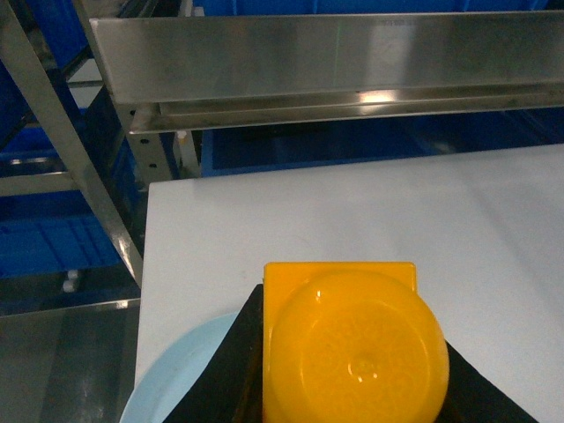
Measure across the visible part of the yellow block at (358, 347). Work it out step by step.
Physical size ≈ 3.3 cm
Endpoints: (265, 347), (446, 347)
Size in pixels = 446 − 265 = 181 px
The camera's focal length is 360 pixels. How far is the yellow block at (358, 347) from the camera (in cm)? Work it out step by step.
Distance = focal length × physical size ÷ size in pixels = 360 × 3.3 ÷ 181 = 6.6 cm
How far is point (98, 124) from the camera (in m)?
0.532
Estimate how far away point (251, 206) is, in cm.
39.2
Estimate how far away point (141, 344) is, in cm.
29.4
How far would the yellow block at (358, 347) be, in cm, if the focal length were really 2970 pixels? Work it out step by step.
Distance = focal length × physical size ÷ size in pixels = 2970 × 3.3 ÷ 181 = 54.1 cm
